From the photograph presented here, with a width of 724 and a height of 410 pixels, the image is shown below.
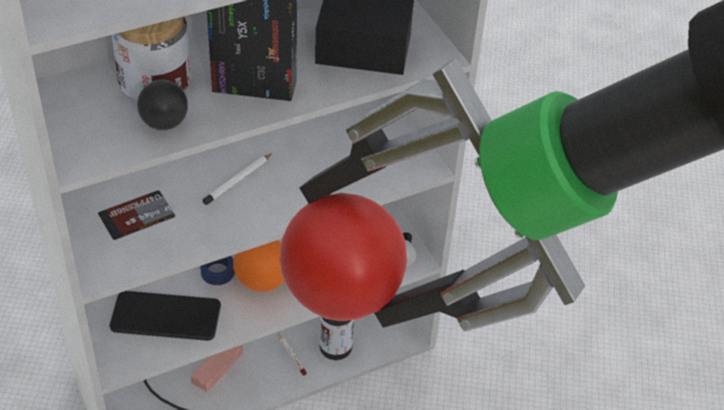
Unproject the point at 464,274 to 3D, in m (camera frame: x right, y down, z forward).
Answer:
(0.047, 0.032, 0.529)

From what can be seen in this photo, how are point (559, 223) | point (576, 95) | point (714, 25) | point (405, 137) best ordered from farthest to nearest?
point (576, 95), point (405, 137), point (559, 223), point (714, 25)

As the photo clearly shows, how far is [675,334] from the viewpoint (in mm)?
1897

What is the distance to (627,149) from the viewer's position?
444 mm

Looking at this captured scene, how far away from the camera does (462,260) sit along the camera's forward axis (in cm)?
198.5

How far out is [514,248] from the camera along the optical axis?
50.8 cm

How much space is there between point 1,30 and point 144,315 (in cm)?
53.4

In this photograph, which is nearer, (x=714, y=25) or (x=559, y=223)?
(x=714, y=25)

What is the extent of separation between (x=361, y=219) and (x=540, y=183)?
101 millimetres

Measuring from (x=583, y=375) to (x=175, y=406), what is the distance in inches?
25.13

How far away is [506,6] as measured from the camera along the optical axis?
8.138 feet

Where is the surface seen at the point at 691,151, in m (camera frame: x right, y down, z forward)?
(0.124, -0.020, 0.437)

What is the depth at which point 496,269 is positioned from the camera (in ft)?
1.663

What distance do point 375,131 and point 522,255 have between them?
8.4cm

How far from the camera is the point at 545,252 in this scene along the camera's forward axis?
19.48 inches

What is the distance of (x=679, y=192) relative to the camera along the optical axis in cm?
212.1

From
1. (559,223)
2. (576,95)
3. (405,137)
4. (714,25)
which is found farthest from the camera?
(576,95)

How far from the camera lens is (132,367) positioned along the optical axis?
156.1 cm

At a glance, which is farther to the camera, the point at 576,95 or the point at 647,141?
the point at 576,95

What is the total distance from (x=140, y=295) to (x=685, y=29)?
4.535ft

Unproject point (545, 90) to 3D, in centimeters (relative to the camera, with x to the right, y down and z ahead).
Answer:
(36.3, -22.8, 229.9)

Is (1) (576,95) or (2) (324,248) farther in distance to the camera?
(1) (576,95)

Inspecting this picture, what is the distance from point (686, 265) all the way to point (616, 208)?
0.164 meters
